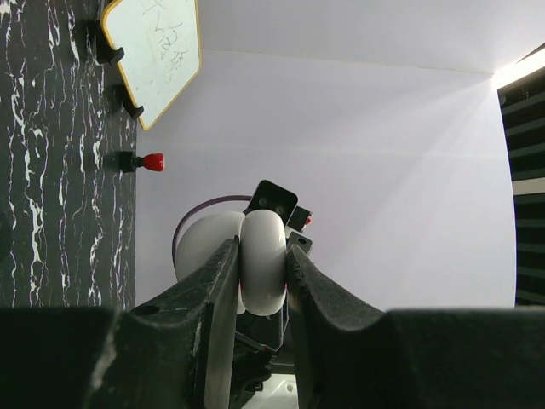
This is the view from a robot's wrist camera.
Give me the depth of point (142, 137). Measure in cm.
around 77.1 cm
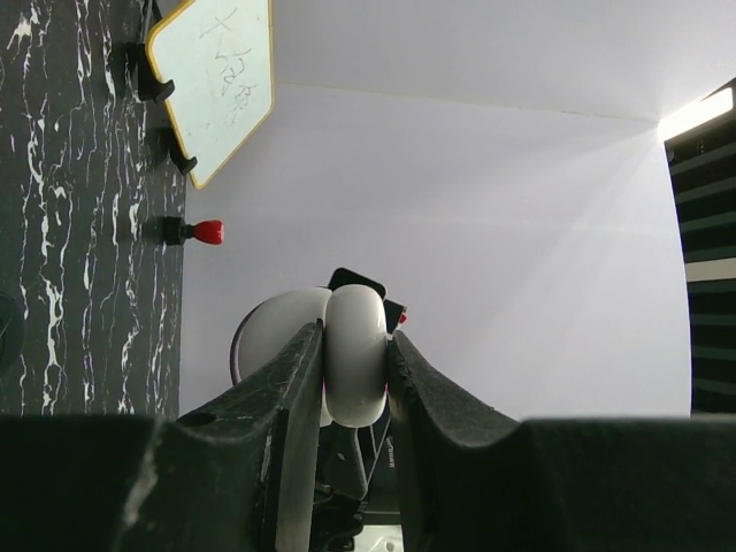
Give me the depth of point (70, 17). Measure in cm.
around 35.0 cm
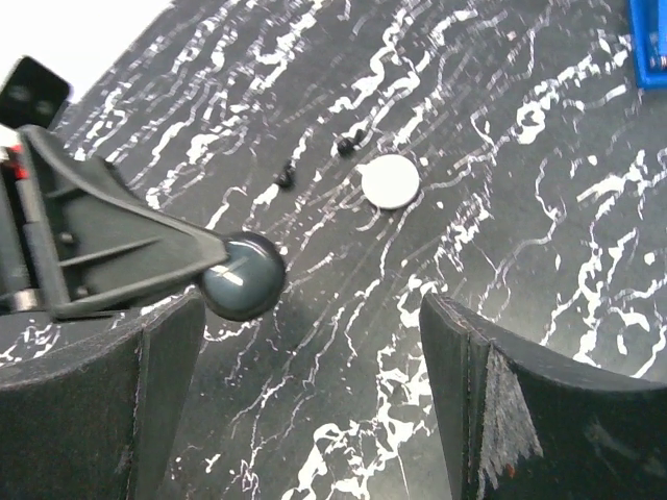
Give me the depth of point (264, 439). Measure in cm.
around 31.8 cm
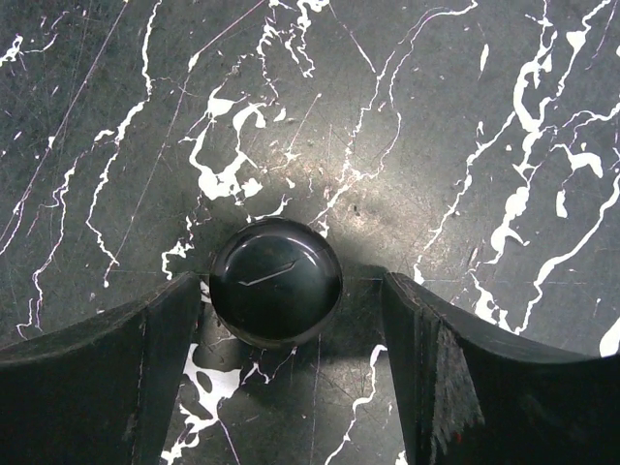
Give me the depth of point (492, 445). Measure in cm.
around 6.8 cm
